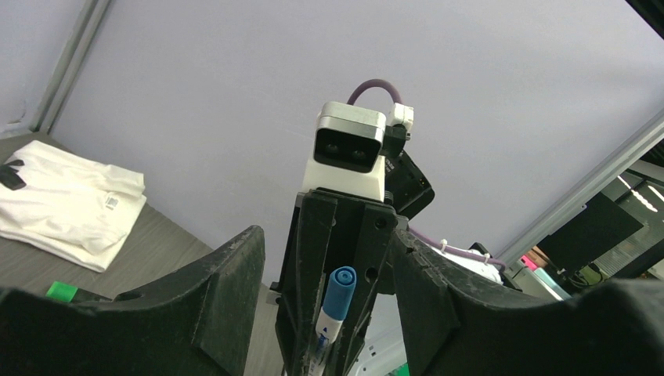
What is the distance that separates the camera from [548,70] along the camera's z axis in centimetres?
66.3

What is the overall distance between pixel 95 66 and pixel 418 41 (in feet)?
2.222

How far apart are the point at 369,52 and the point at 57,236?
64.6cm

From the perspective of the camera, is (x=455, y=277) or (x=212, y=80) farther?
(x=212, y=80)

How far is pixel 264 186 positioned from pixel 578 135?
0.686 meters

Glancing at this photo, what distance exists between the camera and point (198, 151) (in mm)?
761

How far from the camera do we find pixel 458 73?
0.675 metres

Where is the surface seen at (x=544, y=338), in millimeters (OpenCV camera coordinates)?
(29, 20, 46)

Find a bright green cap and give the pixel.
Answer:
(59, 291)

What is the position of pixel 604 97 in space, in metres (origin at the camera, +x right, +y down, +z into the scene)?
(0.550, -0.187, 0.675)

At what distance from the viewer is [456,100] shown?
2.276ft

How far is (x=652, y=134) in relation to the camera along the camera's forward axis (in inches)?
26.78

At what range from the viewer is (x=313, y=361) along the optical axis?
0.185 meters

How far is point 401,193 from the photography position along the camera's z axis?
302 mm

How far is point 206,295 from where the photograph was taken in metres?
0.078

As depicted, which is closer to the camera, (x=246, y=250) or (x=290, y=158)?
(x=246, y=250)

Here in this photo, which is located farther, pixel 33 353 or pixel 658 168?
pixel 658 168

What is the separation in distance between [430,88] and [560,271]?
620 mm
